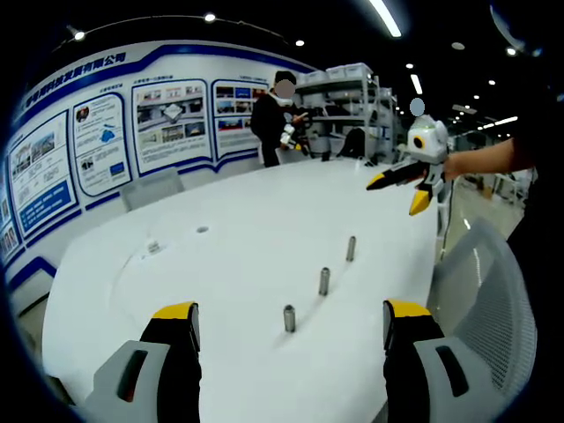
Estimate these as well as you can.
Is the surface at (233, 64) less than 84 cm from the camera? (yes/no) no
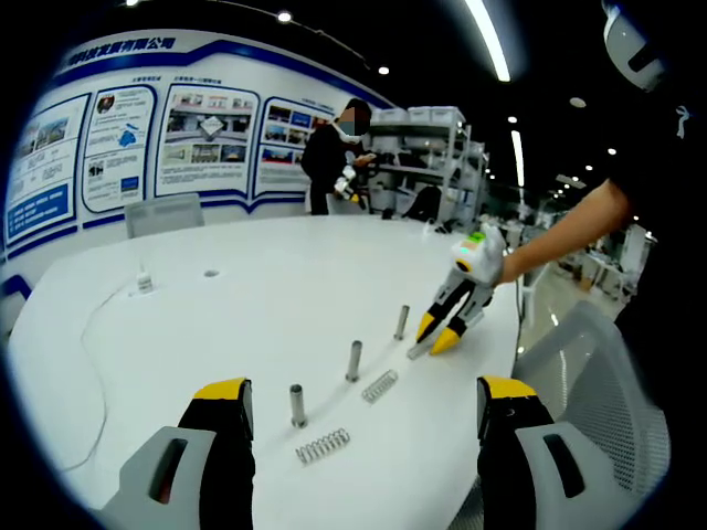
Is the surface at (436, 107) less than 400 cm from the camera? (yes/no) yes
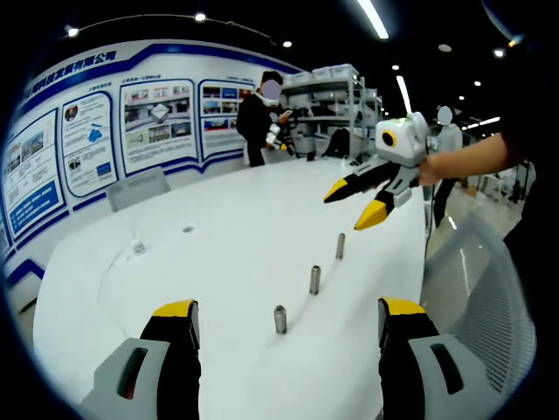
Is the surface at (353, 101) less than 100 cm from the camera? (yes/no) no
